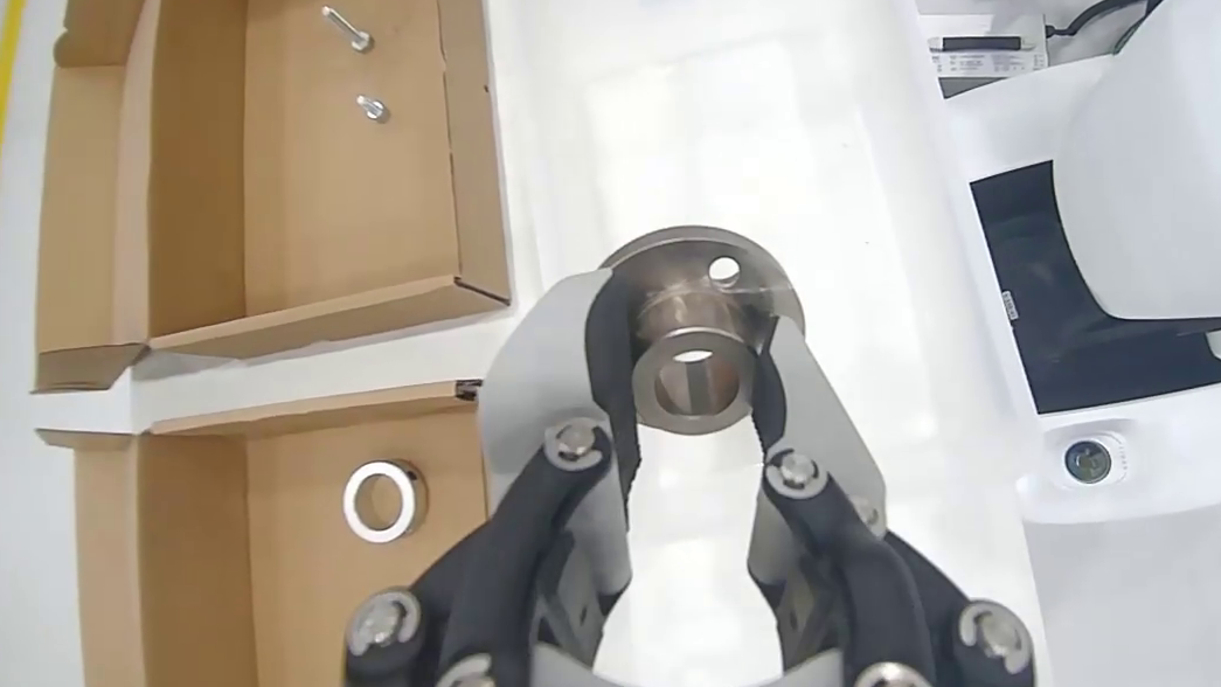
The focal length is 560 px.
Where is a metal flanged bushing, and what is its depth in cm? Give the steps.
Location: (706, 293)
Edges: (690, 227), (733, 423)
Span in the image = sqrt((733 - 690)^2 + (423 - 227)^2) = 201 px
Real span ≈ 5.0 cm
Distance from the camera = focal length * real span / span in the image = 560 * 5.0 / 201 = 13.9 cm
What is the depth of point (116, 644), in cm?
43.4
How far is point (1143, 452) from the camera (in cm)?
63.3
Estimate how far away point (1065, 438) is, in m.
0.631
